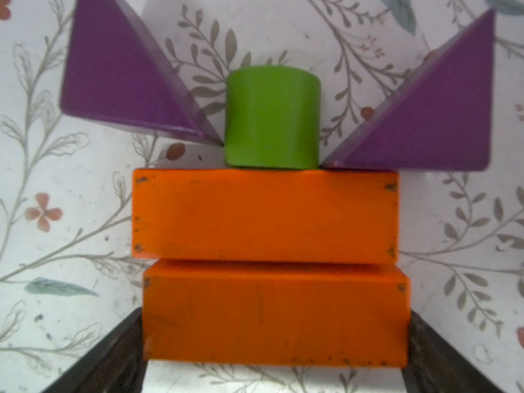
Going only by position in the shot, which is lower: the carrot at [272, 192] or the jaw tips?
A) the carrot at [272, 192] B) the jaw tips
B
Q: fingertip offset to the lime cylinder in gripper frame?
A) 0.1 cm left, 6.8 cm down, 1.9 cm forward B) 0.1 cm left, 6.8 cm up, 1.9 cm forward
B
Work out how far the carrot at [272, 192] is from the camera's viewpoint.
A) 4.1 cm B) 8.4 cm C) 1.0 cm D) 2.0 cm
B
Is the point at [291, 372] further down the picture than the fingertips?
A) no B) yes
B
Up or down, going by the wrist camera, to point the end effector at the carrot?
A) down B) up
B
